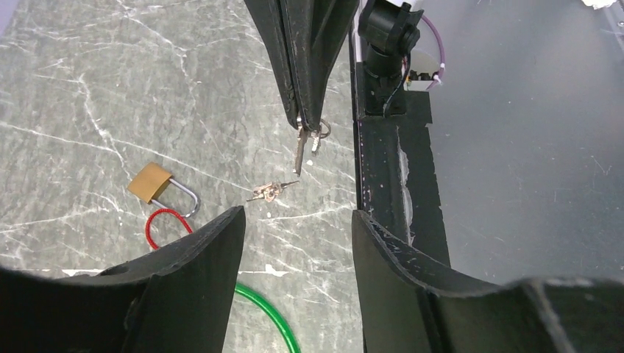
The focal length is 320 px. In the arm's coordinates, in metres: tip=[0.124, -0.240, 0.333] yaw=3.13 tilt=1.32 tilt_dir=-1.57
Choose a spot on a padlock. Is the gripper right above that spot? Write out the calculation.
Padlock: at (152, 179)
Spot straight below the gripper: (315, 288)
Gap right in the image ≈ -0.255 m
Gap up in the image ≈ 0.155 m
Image right, in the arm's axes = (cos(yaw), sin(yaw)) = (cos(3.13), sin(3.13)) = (-1.000, 0.012)
Image up, in the arm's axes = (-sin(yaw), cos(yaw)) = (-0.012, -1.000)
Move = gap right * image right + gap up * image up = -0.255 * (-1.000, 0.012) + 0.155 * (-0.012, -1.000) = (0.253, -0.158) m
Target = tip + move = (0.124, -0.240) + (0.253, -0.158) = (0.377, -0.398) m
Length of the move = sqrt(0.253^2 + (-0.158)^2) = 0.298 m
Lined up (within 0.02 m)? 0.298 >= 0.02, so no
